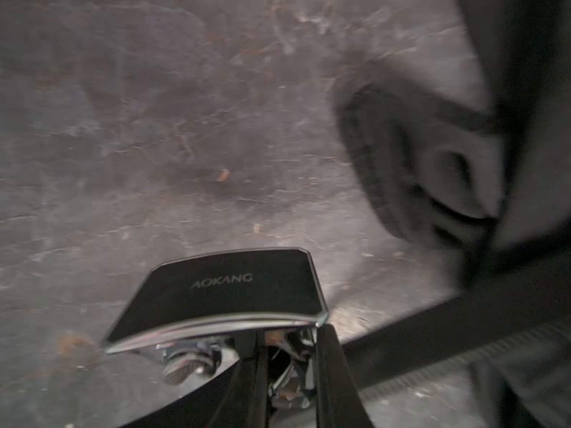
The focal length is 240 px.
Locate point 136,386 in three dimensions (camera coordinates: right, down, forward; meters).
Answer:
(-0.104, 0.113, 0.171)

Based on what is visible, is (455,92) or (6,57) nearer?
(6,57)

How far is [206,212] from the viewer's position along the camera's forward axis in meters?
0.16

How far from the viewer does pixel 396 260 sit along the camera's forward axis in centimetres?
18.8

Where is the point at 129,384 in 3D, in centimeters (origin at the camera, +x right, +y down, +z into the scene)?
(-10.9, 11.1, 17.0)

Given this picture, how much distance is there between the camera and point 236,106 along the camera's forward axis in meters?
0.15

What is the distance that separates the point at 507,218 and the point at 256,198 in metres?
0.17

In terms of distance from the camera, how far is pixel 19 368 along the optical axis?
0.16m

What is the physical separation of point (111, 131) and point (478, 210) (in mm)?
239

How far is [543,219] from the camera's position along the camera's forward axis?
0.491 ft

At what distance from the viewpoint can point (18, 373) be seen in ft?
0.52

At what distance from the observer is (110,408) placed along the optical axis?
17.1 centimetres

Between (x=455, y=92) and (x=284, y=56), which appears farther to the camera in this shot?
(x=455, y=92)

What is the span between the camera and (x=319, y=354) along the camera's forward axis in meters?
0.07

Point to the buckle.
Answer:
[225,291]

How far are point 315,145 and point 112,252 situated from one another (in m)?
0.15

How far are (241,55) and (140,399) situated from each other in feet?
0.75
